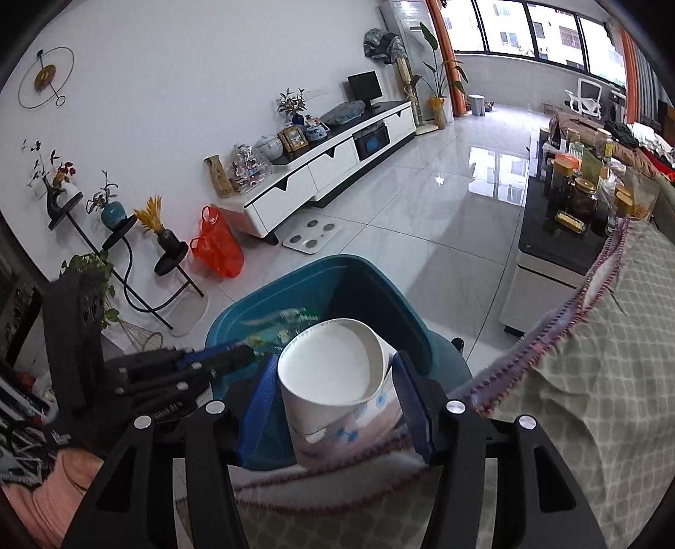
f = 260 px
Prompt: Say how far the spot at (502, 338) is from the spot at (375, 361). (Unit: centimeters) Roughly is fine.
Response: 89 cm

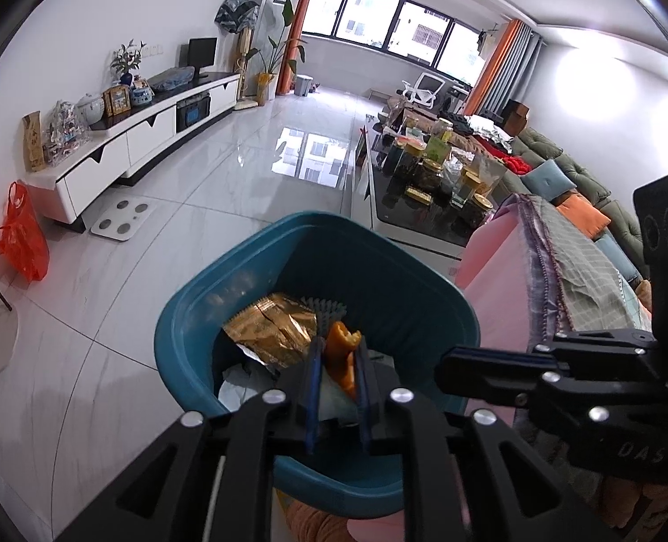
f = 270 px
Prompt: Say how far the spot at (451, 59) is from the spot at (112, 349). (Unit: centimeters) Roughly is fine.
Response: 519 cm

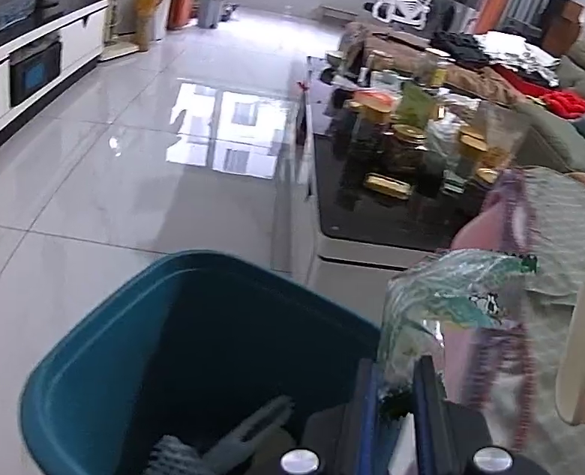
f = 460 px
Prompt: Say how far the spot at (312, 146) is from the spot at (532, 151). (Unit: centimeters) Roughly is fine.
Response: 124 cm

